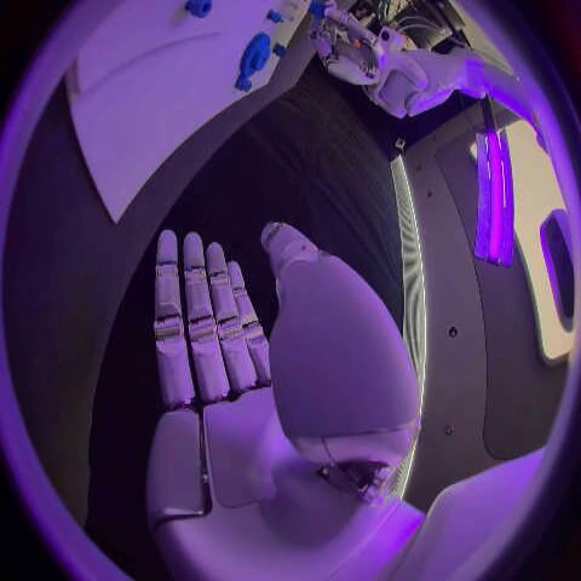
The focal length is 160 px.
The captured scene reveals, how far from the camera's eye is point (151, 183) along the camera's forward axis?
13.7cm

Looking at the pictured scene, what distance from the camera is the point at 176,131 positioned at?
12.3 cm

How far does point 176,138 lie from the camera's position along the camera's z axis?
0.131 meters

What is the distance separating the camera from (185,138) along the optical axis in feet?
0.493
